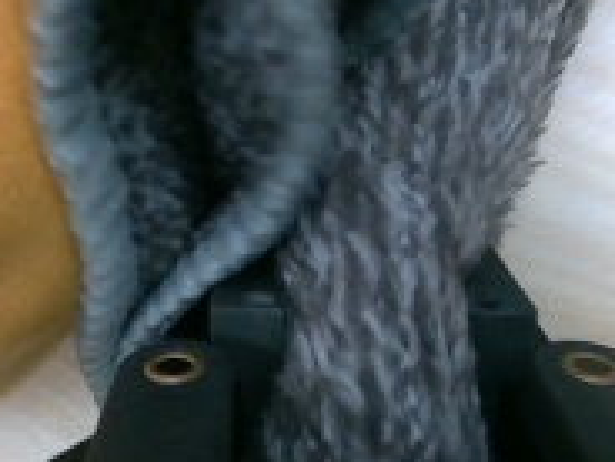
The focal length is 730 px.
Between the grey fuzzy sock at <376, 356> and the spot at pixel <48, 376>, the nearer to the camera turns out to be the grey fuzzy sock at <376, 356>.
